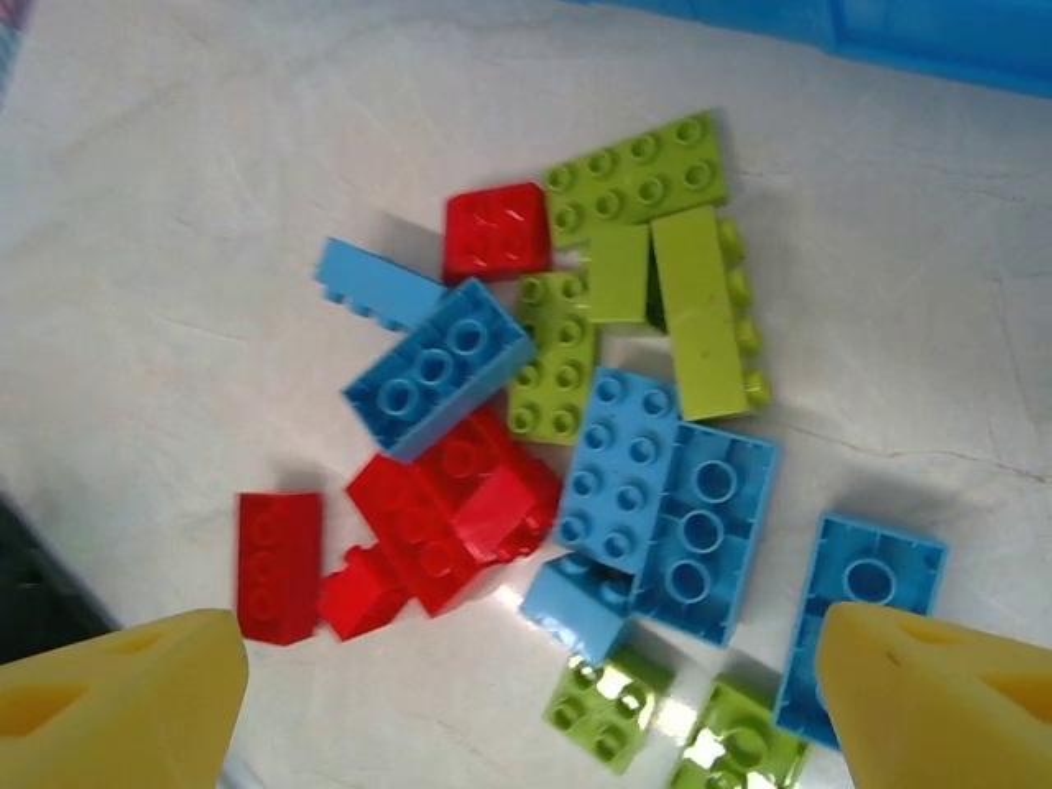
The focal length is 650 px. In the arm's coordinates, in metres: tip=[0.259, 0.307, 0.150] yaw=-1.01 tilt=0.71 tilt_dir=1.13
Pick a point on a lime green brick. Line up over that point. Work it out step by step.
Lime green brick: pixel (699, 253)
Going straight down, the gripper lands at: (688, 550)
Offset right in the image: about 0.009 m
Offset up in the image: about 0.090 m
Image right, in the arm's axes = (cos(yaw), sin(yaw)) = (cos(-1.01), sin(-1.01)) = (0.532, -0.847)
Image up, in the arm's axes = (-sin(yaw), cos(yaw)) = (0.847, 0.532)
Move = offset right * image right + offset up * image up = 0.009 * (0.532, -0.847) + 0.090 * (0.847, 0.532) = (0.081, 0.040) m
New position = tip + move = (0.259, 0.307) + (0.081, 0.040) = (0.340, 0.347) m
Distance to move = sqrt(0.081^2 + 0.040^2) = 0.090 m
Lined up to begin with (within 0.02 m)? 0.090 >= 0.02, so no
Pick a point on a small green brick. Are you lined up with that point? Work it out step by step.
Small green brick: pixel (553, 385)
Going straight down, the gripper lands at: (688, 550)
Offset right in the image: about -0.048 m
Offset up in the image: about 0.056 m
Image right, in the arm's axes = (cos(yaw), sin(yaw)) = (cos(-1.01), sin(-1.01)) = (0.532, -0.847)
Image up, in the arm's axes = (-sin(yaw), cos(yaw)) = (0.847, 0.532)
Move = offset right * image right + offset up * image up = -0.048 * (0.532, -0.847) + 0.056 * (0.847, 0.532) = (0.022, 0.070) m
New position = tip + move = (0.259, 0.307) + (0.022, 0.070) = (0.281, 0.377) m
Distance to move = sqrt(0.022^2 + 0.070^2) = 0.073 m
Lined up (within 0.02 m)? 0.073 >= 0.02, so no
